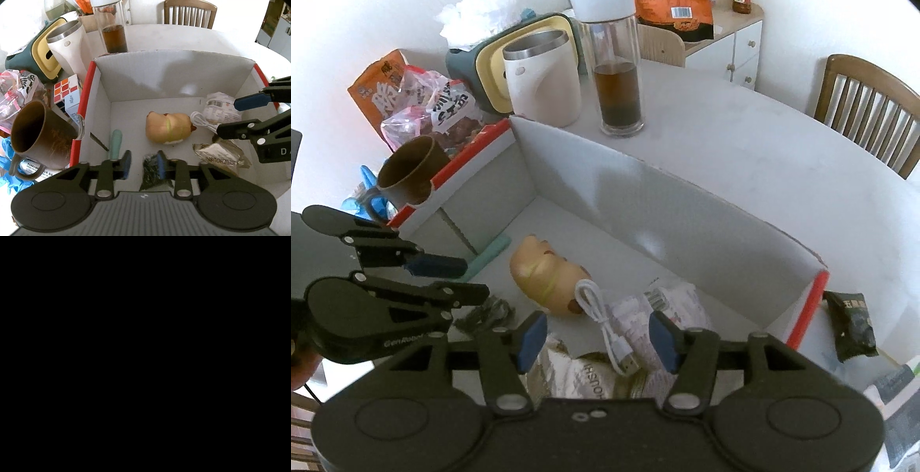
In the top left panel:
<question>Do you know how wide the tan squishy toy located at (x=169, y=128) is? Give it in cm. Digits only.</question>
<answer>4.5</answer>
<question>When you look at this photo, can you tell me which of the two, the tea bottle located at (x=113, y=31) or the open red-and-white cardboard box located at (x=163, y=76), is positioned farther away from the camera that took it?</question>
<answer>tea bottle</answer>
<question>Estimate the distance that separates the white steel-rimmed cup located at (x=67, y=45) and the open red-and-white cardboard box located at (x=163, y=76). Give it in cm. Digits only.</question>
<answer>19.6</answer>
